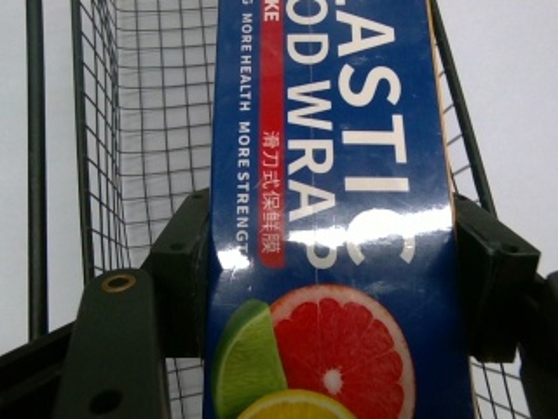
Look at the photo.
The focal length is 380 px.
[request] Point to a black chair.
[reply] no black chair in this image
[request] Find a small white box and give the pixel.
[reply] no small white box in view
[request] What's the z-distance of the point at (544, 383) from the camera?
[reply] 6.5 cm
